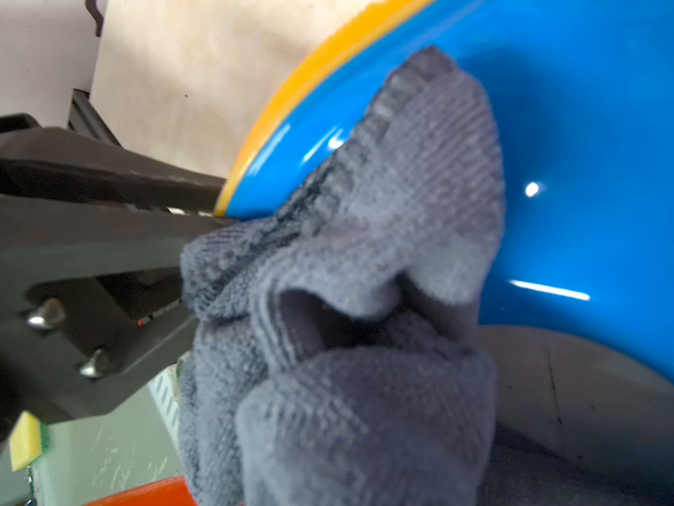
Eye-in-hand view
The distance from the camera to the point at (289, 164) is 8.6 cm.
The camera sees the point at (579, 376) at a depth of 11.5 cm.
In camera coordinates, the point at (201, 97) has a depth of 28.1 cm.
Of the point at (203, 136) and the point at (349, 93), the lower depth value goes to the point at (349, 93).
The distance between the lens and the point at (7, 251) is 8.2 cm.
